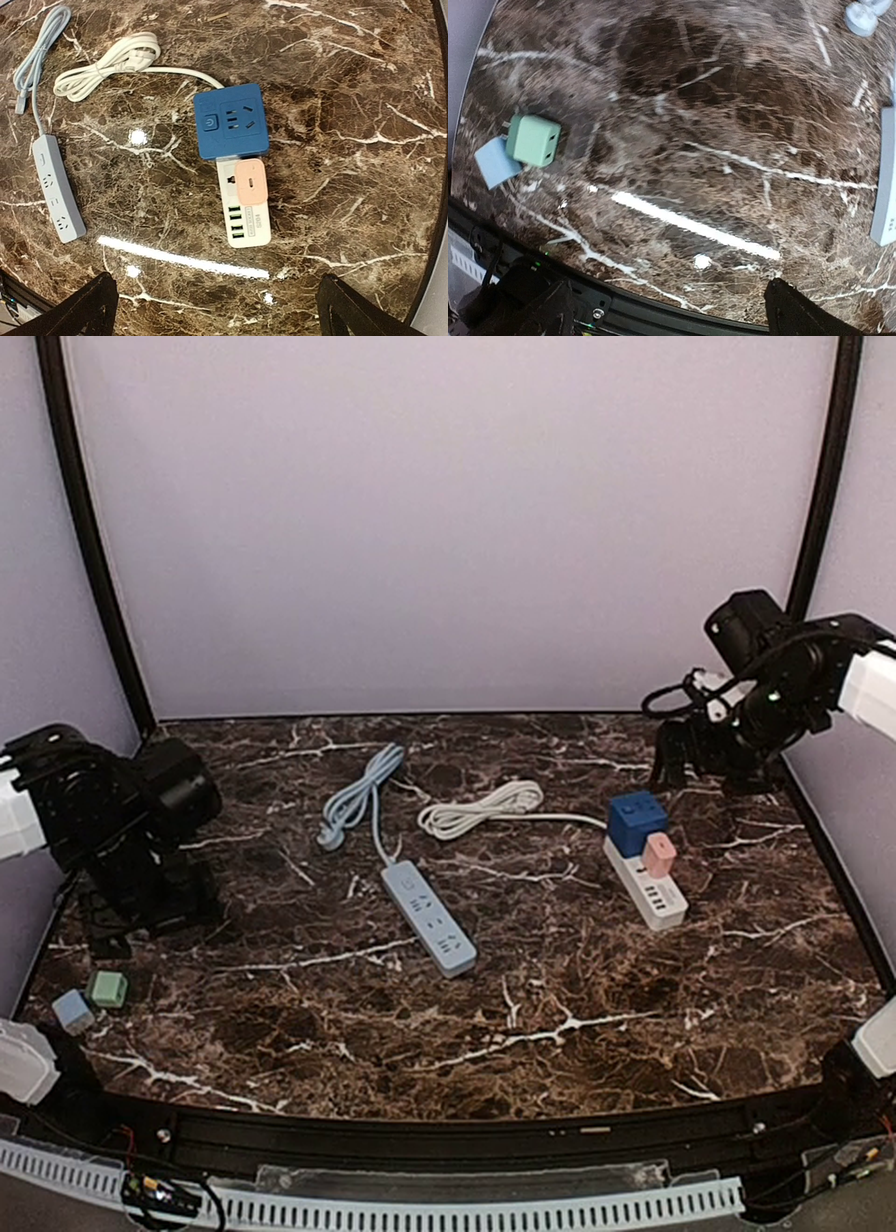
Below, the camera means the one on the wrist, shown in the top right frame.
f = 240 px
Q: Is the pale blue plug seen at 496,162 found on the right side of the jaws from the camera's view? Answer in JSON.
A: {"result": false}
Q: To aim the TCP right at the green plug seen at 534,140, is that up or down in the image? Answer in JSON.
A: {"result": "up"}
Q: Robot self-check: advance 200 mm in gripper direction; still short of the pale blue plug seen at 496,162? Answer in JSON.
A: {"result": false}
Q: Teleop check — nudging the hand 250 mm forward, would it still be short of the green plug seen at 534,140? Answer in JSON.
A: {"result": false}
